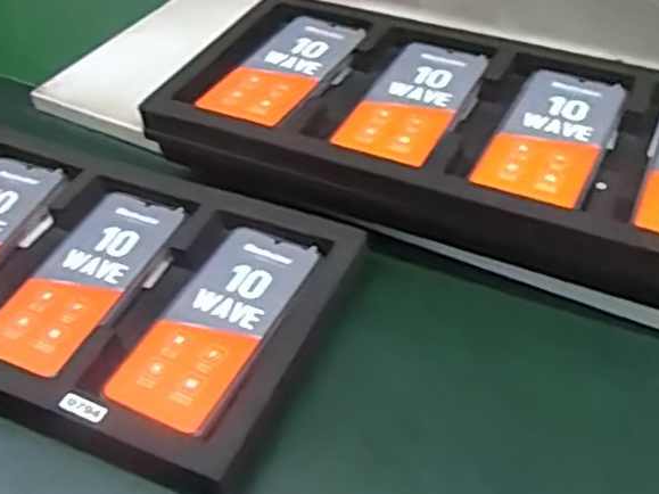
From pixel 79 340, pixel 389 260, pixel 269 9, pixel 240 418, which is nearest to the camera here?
pixel 240 418

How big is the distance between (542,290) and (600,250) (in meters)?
0.067

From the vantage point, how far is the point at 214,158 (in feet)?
1.971

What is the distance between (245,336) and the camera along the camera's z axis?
0.519 metres

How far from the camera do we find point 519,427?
1.592 feet

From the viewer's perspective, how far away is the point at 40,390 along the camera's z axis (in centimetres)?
48.9

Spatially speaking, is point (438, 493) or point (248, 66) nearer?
point (438, 493)

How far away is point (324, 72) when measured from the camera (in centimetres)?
65.4

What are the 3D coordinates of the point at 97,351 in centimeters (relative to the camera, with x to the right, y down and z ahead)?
(-15.7, 7.0, 51.7)

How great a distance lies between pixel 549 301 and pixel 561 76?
20.1cm

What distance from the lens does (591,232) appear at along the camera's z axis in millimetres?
490

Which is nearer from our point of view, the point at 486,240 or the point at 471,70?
the point at 486,240

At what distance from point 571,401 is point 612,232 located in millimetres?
112

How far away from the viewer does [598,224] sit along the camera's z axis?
491 millimetres

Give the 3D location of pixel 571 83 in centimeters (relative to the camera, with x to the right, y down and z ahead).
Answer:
(20.0, -13.4, 62.6)

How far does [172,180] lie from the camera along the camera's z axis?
2.047 ft

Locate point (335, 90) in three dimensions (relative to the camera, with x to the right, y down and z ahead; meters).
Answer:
(0.005, -0.135, 0.660)

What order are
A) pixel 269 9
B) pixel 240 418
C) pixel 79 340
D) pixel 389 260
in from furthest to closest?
pixel 269 9
pixel 389 260
pixel 79 340
pixel 240 418

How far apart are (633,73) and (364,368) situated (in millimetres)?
333

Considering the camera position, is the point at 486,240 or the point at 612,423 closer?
the point at 612,423

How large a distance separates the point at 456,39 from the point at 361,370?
0.323 metres

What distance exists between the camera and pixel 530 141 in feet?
1.879

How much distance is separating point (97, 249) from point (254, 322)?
0.484 ft
